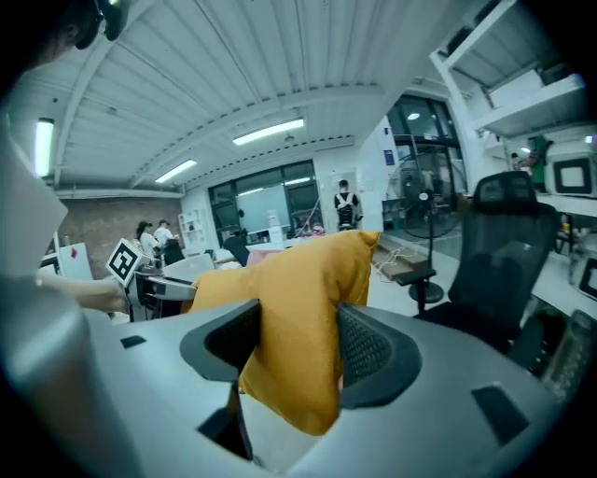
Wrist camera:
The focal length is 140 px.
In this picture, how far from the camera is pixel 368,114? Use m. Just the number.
2.06
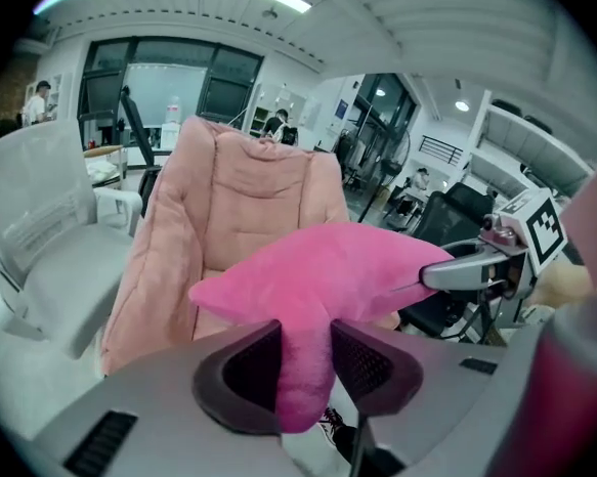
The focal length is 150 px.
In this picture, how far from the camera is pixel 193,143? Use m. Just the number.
0.39
